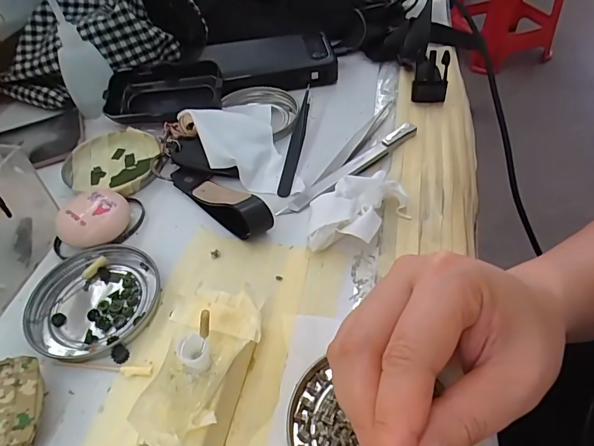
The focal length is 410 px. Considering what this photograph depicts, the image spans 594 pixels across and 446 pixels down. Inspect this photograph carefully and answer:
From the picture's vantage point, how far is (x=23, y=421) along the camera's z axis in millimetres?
198

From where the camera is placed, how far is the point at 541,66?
1.93m

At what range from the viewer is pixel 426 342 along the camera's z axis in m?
0.14

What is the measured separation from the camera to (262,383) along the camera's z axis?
0.726ft

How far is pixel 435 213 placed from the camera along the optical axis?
0.29 meters

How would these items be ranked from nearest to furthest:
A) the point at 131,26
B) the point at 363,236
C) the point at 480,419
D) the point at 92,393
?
the point at 480,419
the point at 92,393
the point at 363,236
the point at 131,26

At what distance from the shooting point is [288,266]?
273 mm

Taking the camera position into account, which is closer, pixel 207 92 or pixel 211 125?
pixel 211 125

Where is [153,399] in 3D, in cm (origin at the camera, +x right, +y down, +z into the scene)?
(-6.4, 7.9, 18.6)

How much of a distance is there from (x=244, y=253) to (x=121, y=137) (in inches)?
7.00

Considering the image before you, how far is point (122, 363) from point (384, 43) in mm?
382

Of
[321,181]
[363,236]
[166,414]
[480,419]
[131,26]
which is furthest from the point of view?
[131,26]

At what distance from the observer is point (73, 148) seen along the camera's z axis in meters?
0.36

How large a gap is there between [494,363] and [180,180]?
25.4cm

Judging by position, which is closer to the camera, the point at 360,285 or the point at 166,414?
the point at 166,414

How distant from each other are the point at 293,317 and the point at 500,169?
133.1 cm

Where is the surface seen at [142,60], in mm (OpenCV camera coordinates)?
(-152, -160, 407)

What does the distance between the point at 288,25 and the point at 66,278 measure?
37.4cm

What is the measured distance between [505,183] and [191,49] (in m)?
1.21

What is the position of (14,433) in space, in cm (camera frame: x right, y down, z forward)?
(-13.2, 9.9, 19.4)

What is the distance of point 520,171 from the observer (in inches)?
69.06

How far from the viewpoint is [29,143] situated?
14.70 inches

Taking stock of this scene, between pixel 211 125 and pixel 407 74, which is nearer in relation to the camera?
pixel 211 125
